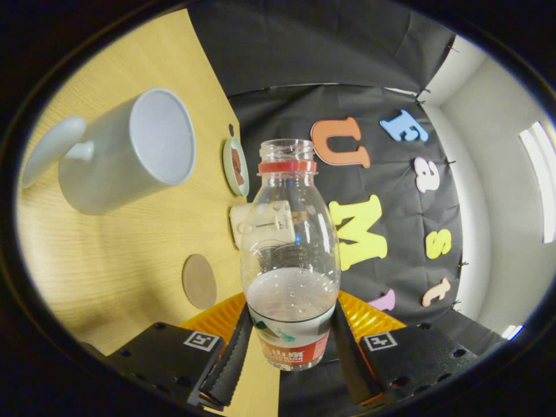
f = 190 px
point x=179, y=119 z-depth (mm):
127
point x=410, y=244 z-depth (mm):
855
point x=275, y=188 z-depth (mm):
95
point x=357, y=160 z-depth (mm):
873
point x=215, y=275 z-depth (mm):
329
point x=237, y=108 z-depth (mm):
872
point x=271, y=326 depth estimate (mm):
91
